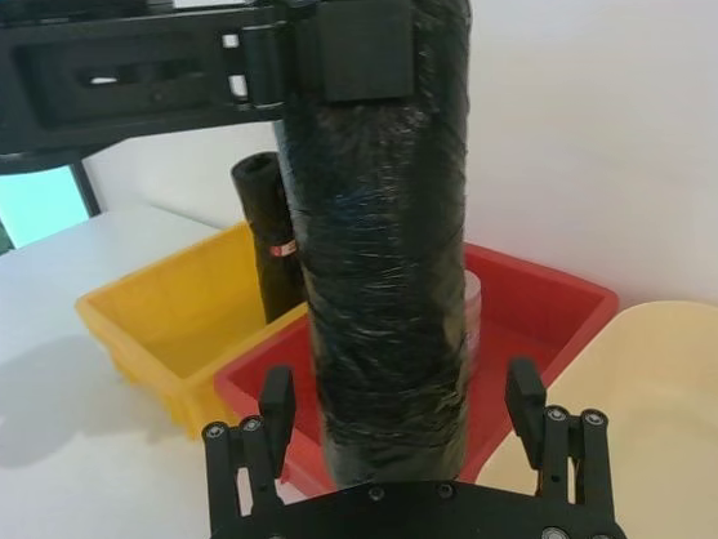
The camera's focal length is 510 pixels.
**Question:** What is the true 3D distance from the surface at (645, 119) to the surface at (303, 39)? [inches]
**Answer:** ~12in

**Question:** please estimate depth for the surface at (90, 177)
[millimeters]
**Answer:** About 868mm.

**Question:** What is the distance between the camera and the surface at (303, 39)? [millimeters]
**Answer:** 110mm, roughly.

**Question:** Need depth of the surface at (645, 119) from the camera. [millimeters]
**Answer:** It's 320mm away.

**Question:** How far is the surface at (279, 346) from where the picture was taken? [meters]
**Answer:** 0.36m.

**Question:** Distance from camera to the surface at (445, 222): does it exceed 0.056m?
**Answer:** Yes.

